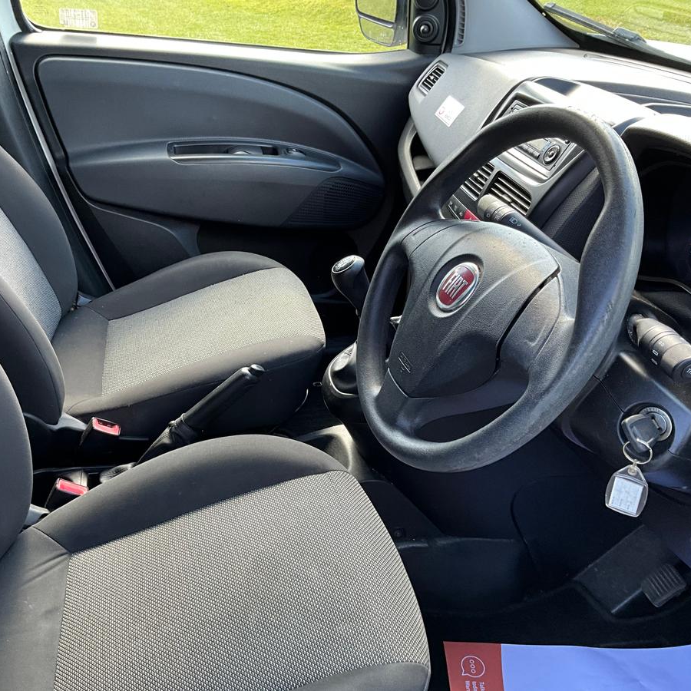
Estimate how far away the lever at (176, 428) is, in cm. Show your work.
Edge pixels: (102, 483), (258, 365)
Real size ≈ 31.0 cm
Size in pixels = √((258 - 102)² + (483 - 365)²) = 196 px
Focal length ≈ 770 px
Depth = focal length × real size / size in pixels = 770 × 31.0 / 196 = 121.8 cm
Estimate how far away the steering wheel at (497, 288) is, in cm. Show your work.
Edge pixels: (601, 122), (405, 464)
Real size ≈ 40.3 cm
Size in pixels = √((601 - 405)² + (464 - 122)²) = 394 px
Depth = focal length × real size / size in pixels = 770 × 40.3 / 394 = 78.8 cm
